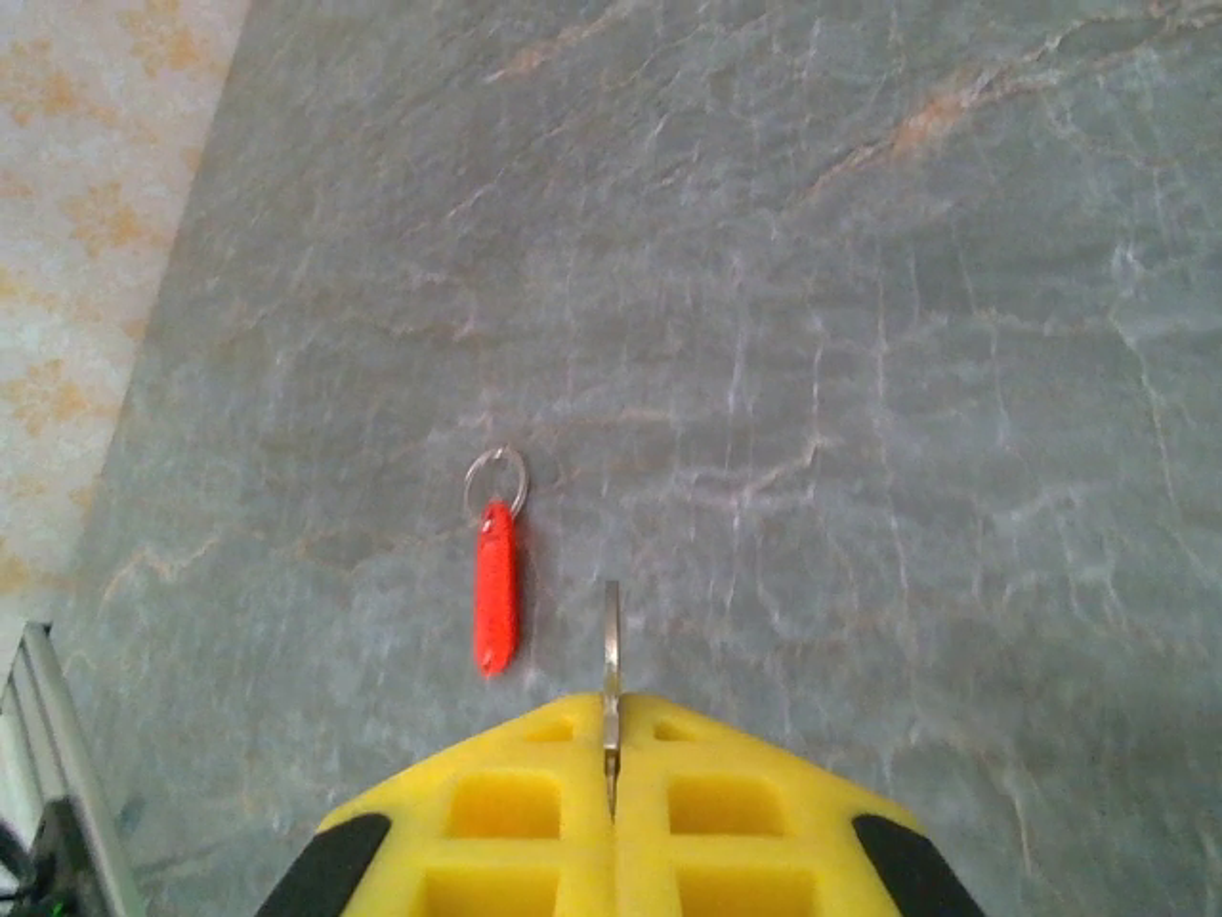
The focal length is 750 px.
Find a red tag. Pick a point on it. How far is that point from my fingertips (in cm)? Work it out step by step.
Where the fingertips would meet: pixel (621, 733), depth ≈ 9.3 cm
Red tag: pixel (493, 543), depth ≈ 21.7 cm
Ahead = object depth - fingertip depth = 21.7 - 9.3 = 12.4 cm
Right of the fingertips ≈ -3.7 cm
Down from the fingertips ≈ -0.9 cm
Distance = √(ahead² + right² + down²) = √(12.4² + (-3.7)² + (-0.9)²) = 13.0 cm
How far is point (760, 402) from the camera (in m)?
0.171
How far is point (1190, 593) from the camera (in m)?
0.112
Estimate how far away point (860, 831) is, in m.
0.062
